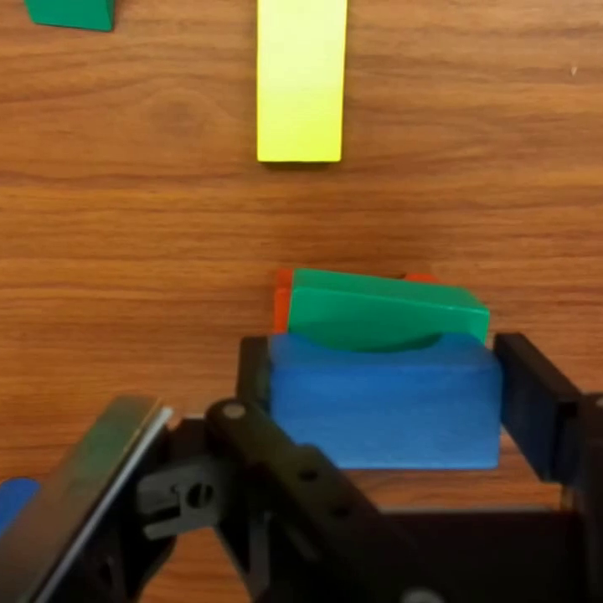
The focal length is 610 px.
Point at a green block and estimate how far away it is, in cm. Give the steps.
Position in the image: (368, 314)
Endpoints: (287, 305), (488, 327)
Size in pixels = √((488 - 287)² + (327 - 305)²) = 202 px
Real size ≈ 5.8 cm
Depth = focal length × real size / size in pixels = 610 × 5.8 / 202 = 17.5 cm
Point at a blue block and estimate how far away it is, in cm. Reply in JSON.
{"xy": [384, 410], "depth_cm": 15.8}
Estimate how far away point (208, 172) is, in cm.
23.8
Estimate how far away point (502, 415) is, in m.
0.16
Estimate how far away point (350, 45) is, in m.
0.22
